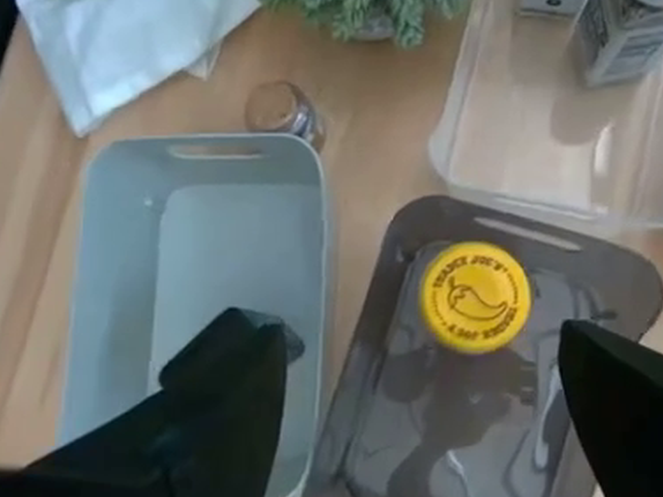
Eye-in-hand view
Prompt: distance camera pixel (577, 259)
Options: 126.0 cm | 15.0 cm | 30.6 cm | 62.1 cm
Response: 30.6 cm

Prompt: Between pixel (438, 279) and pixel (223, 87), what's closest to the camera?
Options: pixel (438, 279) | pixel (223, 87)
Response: pixel (438, 279)

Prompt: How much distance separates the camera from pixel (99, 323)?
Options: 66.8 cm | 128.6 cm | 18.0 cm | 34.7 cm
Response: 34.7 cm

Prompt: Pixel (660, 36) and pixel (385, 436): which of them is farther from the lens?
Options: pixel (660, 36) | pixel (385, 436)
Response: pixel (385, 436)

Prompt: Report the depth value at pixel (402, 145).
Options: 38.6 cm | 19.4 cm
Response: 38.6 cm

